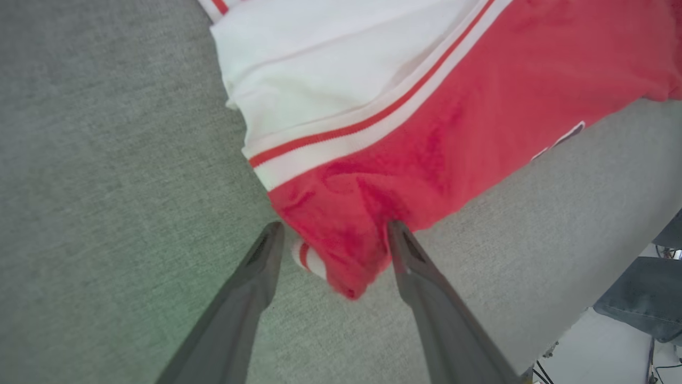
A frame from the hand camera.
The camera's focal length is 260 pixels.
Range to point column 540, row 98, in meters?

approx. 0.166 m

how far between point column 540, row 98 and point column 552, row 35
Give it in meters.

approx. 0.048 m

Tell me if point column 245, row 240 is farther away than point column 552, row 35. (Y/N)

N

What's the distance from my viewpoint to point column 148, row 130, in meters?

approx. 0.116 m

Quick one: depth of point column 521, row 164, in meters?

approx. 0.162 m

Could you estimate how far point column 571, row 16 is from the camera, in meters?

approx. 0.177 m

